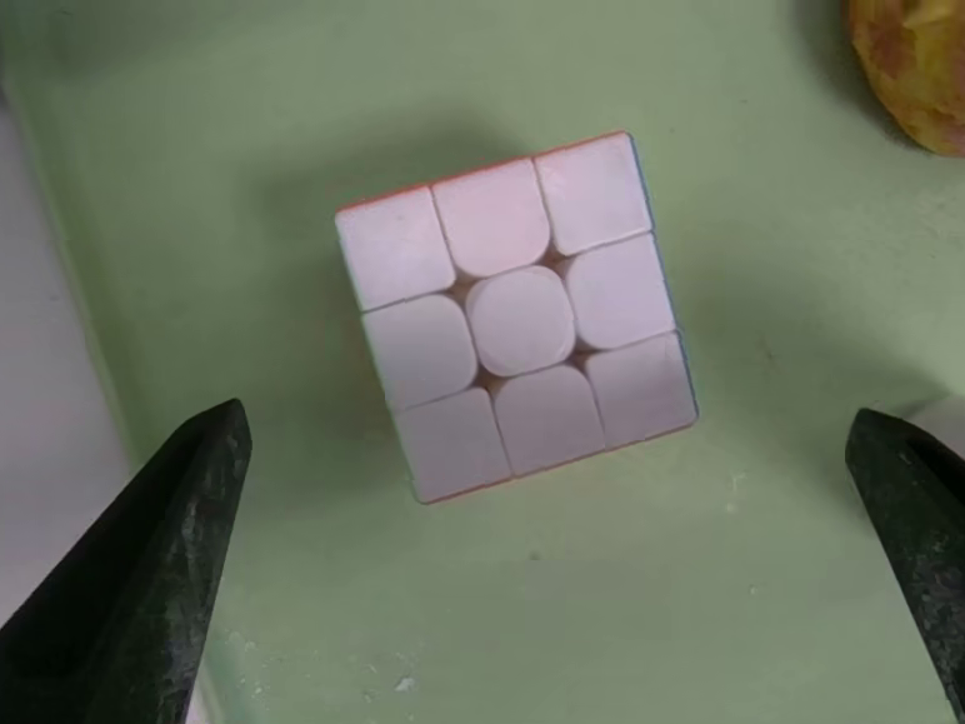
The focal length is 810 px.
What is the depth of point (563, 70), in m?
0.194
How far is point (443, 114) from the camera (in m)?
0.193
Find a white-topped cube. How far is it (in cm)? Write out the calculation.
Location: (393, 241)
Edges: (380, 199), (409, 297)
Size in the image = √((409 - 380)² + (297 - 199)²) = 102 px
Physical size ≈ 1.8 cm
Distance = focal length · physical size / size in the image = 810 · 1.8 / 102 = 14.3 cm
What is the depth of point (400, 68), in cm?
19.1
